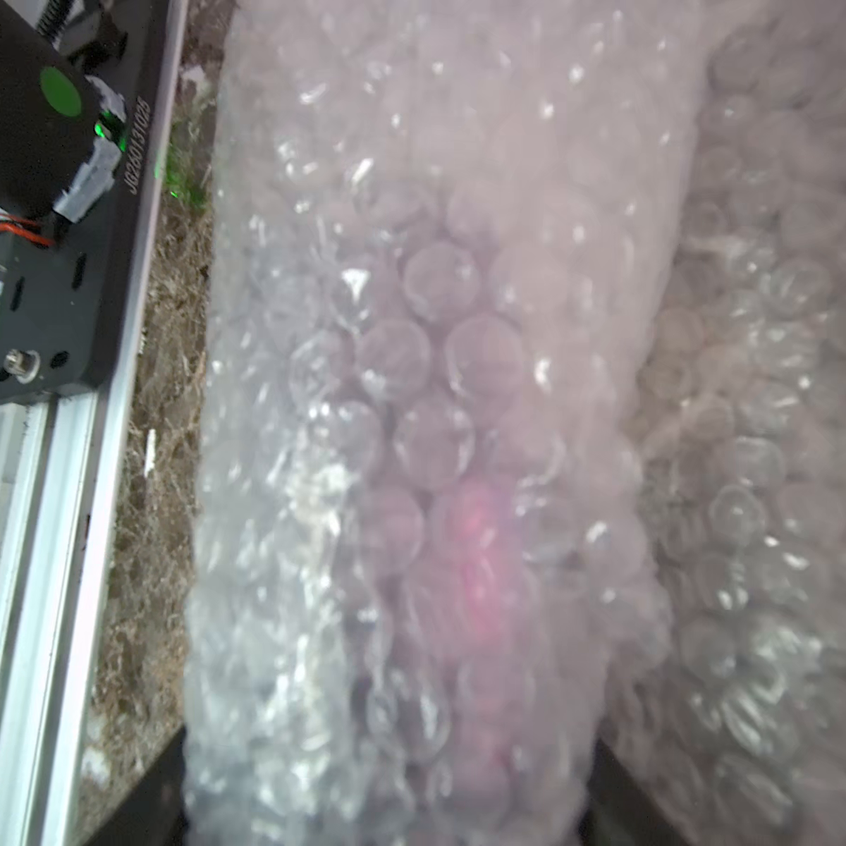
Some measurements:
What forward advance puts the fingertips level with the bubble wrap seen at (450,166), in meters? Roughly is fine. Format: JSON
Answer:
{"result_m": 0.01}
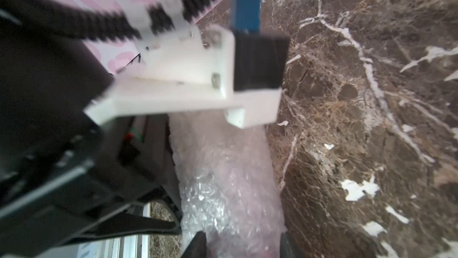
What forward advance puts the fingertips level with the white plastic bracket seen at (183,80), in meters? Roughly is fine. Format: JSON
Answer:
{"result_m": 0.03}
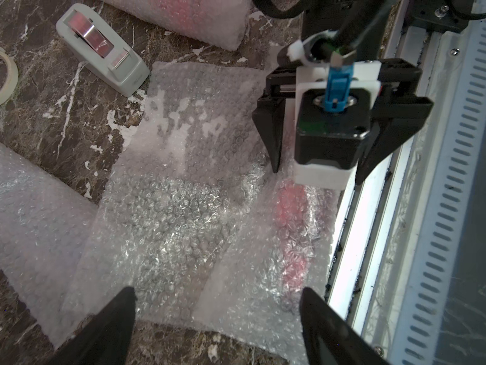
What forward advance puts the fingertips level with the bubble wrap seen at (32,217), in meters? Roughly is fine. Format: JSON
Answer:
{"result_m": 0.11}
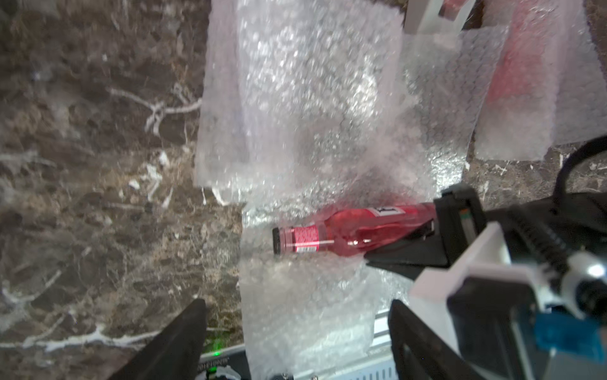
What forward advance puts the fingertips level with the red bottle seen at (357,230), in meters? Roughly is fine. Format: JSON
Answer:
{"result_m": 0.13}
